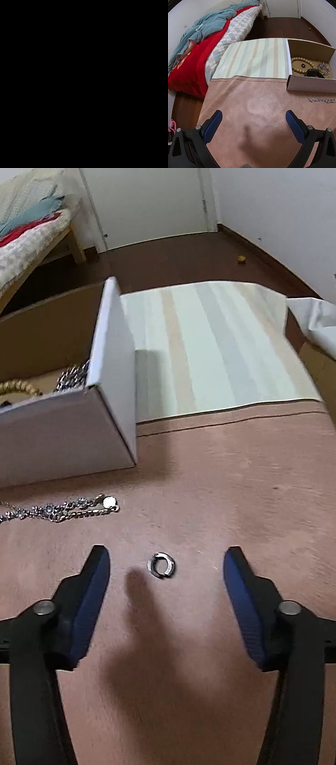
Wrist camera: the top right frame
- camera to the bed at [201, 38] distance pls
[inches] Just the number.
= 18.6
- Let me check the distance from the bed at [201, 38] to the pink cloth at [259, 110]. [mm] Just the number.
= 680
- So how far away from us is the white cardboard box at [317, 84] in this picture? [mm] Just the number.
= 123
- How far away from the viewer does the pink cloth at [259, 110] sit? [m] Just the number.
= 0.179
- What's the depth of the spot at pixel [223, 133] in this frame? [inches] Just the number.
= 6.8
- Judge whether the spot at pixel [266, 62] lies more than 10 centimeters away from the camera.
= yes
